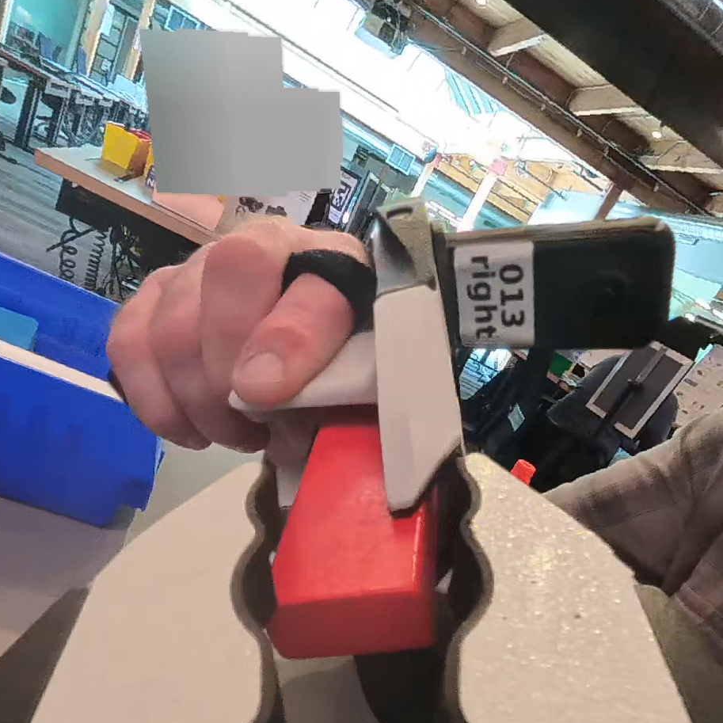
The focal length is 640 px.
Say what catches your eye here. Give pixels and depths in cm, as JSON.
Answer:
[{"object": "red block", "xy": [346, 566], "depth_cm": 10.7}]

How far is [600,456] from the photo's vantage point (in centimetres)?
254.9

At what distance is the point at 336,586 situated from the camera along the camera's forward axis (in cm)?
10.3

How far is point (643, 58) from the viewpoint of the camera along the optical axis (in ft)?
14.87

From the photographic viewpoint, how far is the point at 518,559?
0.09 m

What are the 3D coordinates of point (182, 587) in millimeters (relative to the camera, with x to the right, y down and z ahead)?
(-26, 33, 85)

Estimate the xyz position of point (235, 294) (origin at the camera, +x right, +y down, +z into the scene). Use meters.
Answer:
(-0.037, -0.015, 0.195)

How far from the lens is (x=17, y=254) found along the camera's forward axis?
3.64 metres

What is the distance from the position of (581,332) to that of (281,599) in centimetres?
18.4

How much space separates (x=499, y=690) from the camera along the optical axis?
0.223ft

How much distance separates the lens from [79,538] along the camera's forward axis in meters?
0.42

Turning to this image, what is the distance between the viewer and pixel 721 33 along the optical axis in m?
4.09
